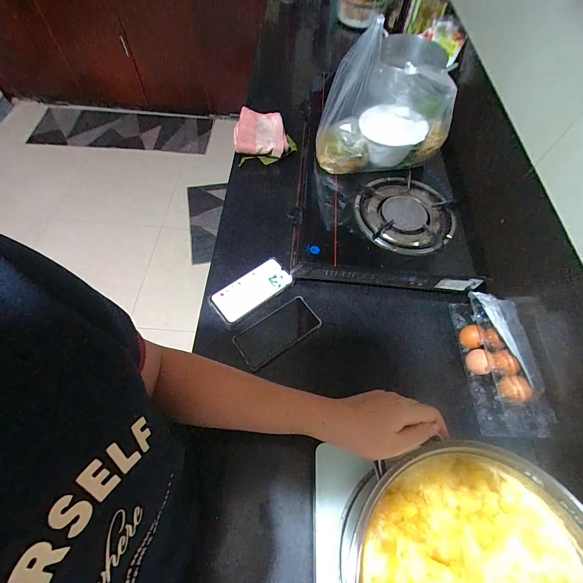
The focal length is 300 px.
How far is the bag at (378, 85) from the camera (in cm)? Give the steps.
Edges: (381, 15), (381, 170)
Actual size across the view ≈ 30.2 cm
Size in the image = 170 - 15 = 155 px
Distance from the camera = focal length × actual size / size in the image = 300 × 30.2 / 155 = 58.5 cm
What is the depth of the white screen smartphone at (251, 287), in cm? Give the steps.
Edges: (218, 313), (283, 267)
Actual size across the view ≈ 16.0 cm
Size in the image = √((283 - 218)² + (313 - 267)²) = 80 px
Distance from the camera = focal length × actual size / size in the image = 300 × 16.0 / 80 = 60.0 cm
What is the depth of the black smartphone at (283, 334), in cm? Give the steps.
Edges: (241, 357), (311, 308)
Actual size across the view ≈ 16.1 cm
Size in the image = √((311 - 241)² + (357 - 308)²) = 85 px
Distance from the camera = focal length × actual size / size in the image = 300 × 16.1 / 85 = 56.8 cm
